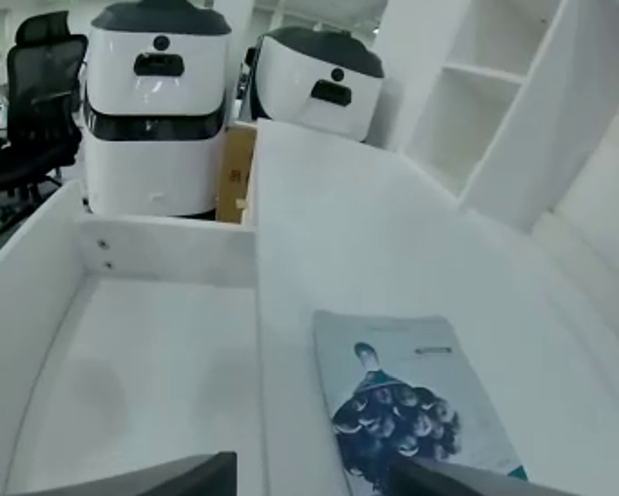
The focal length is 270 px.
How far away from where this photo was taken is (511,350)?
195 millimetres

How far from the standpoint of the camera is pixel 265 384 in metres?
0.117

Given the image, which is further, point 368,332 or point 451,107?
point 451,107

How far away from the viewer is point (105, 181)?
984 millimetres

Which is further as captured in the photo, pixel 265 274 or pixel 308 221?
pixel 308 221

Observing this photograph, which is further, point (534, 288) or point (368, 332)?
point (534, 288)

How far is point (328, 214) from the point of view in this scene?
0.947 ft

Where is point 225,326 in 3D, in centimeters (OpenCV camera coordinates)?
(-9.6, 8.6, 29.0)

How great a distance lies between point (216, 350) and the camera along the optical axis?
262 millimetres

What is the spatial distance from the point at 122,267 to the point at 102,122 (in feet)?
2.984

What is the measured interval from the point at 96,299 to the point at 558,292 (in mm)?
647

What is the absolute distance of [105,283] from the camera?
0.960ft

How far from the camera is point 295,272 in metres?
0.194

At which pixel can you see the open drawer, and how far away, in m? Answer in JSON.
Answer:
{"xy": [147, 372], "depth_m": 0.220}

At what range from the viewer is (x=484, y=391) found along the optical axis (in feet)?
0.479

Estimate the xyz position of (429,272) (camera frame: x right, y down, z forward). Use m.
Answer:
(0.115, 0.020, 0.251)

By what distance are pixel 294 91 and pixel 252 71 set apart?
0.298 meters

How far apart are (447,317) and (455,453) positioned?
11.5cm
